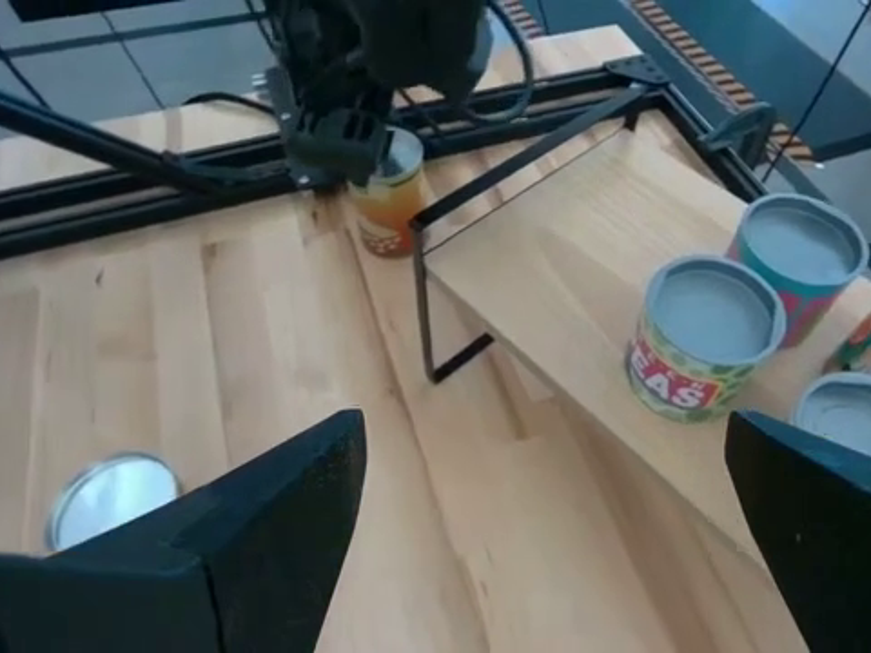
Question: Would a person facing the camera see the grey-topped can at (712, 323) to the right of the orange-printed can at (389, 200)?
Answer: No

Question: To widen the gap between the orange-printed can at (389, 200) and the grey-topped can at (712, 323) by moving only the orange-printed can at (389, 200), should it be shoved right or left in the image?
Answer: Left

